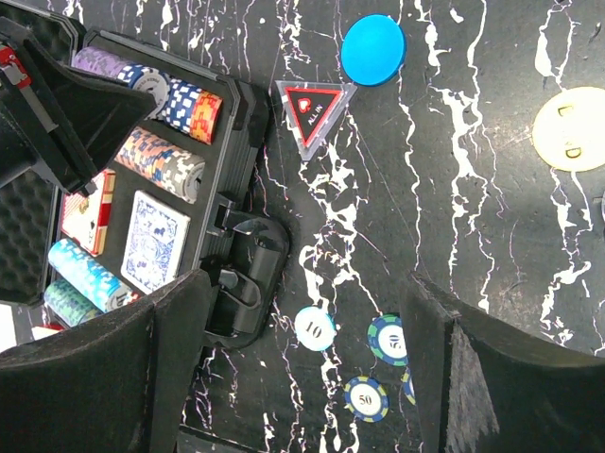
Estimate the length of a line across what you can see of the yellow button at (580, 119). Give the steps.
True span ≈ 5.1 cm
Edge pixels: (580, 87), (580, 172)
Apparent span = 172 − 87 = 85 px
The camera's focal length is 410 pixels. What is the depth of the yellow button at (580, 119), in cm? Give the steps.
Distance = focal length × true span ÷ apparent span = 410 × 5.1 ÷ 85 = 24.6 cm
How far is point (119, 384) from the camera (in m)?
0.084
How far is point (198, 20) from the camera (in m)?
0.388
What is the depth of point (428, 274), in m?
0.308
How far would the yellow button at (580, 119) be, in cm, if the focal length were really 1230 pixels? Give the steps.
Distance = focal length × true span ÷ apparent span = 1230 × 5.1 ÷ 85 = 73.8 cm
